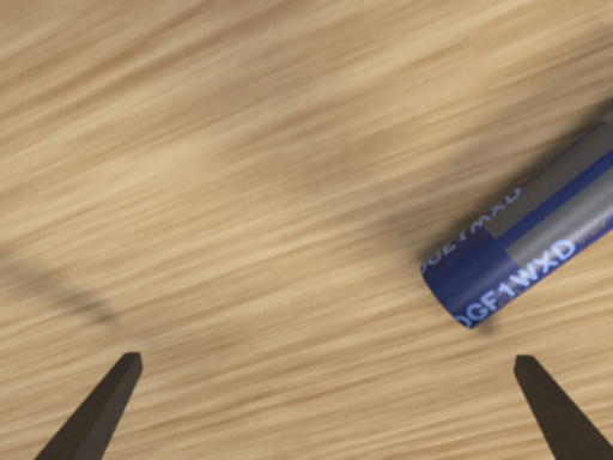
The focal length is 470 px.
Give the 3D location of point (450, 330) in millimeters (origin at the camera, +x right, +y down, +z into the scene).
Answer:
(44, 30, 143)

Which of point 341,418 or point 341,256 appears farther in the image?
point 341,418

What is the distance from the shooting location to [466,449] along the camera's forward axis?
0.164 metres

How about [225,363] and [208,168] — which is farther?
[225,363]

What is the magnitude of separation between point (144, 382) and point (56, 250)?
0.174ft

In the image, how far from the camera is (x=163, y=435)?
169 millimetres

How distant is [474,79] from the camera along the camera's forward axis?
11.2cm

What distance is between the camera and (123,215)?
13.2 cm

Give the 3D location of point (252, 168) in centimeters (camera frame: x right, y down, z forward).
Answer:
(-1.4, -1.6, 12.4)

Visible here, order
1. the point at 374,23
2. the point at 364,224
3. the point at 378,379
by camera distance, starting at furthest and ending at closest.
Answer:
the point at 378,379 → the point at 364,224 → the point at 374,23

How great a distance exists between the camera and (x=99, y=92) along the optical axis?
11.8 cm

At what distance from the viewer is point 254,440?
167 mm

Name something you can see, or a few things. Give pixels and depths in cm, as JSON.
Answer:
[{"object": "battery", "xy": [528, 231], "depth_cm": 10.7}]

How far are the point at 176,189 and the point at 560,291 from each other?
113 mm

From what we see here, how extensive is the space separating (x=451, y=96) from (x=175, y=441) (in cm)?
14.7

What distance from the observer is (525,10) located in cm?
10.5

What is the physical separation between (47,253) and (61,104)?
0.149 feet

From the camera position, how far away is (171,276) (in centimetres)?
14.0
